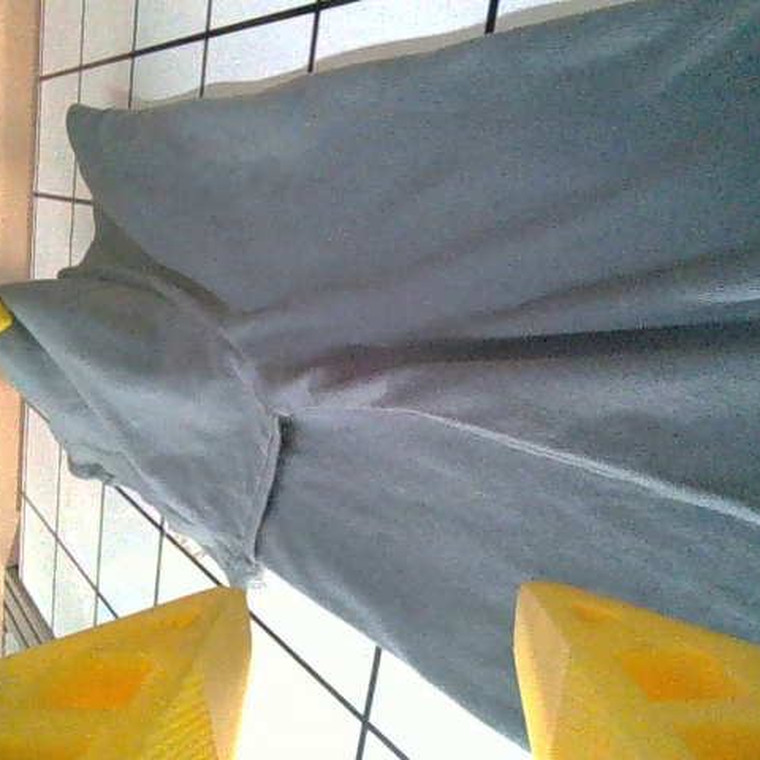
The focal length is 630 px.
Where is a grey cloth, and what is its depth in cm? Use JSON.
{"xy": [535, 281], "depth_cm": 19.8}
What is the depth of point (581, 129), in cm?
18.7
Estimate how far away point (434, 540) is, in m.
0.23
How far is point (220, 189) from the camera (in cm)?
32.5
